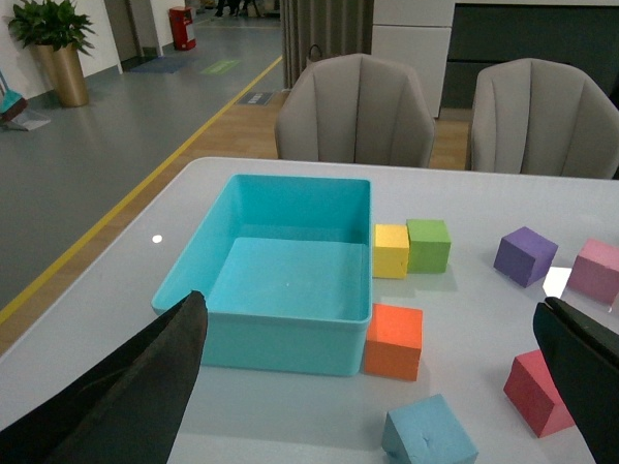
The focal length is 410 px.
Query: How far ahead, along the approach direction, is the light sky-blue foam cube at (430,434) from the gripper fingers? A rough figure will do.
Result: approx. 6 inches
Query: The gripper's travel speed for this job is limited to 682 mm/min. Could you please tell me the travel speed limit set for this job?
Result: 682 mm/min
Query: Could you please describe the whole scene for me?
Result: A white table holds an open teal bin with several colorful cubes around it, and dark gripper fingers reach in from both sides. Two padded chairs stand behind the table. Further back there is a grey floor with a yellow line and a potted plant in a gold-colored planter.
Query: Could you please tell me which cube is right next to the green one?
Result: The yellow cube
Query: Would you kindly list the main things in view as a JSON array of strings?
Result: ["teal bin", "colored cubes", "white table", "padded chairs", "potted plant", "gripper fingers"]
